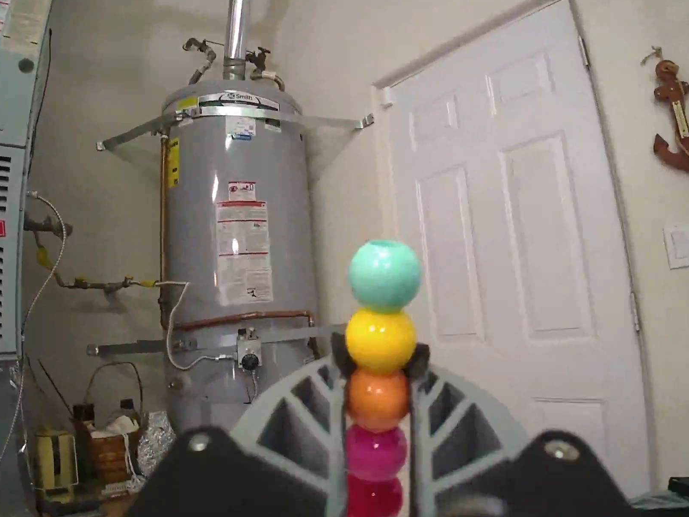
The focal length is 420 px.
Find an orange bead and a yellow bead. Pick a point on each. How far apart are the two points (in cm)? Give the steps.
Orange bead: pixel (374, 400), depth ~ 9.8 cm
Yellow bead: pixel (378, 339), depth ~ 9.2 cm
Difference across the image ~ 1.6 cm
Depth difference = 9.8 - 9.2 = 0.6 cm
Distance = sqrt(difference across the image**2 + depth difference**2) = sqrt(1.6**2 + 0.6**2) = 1.7 cm
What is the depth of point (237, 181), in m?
1.538
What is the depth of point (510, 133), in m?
1.357
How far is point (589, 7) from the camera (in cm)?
113.8
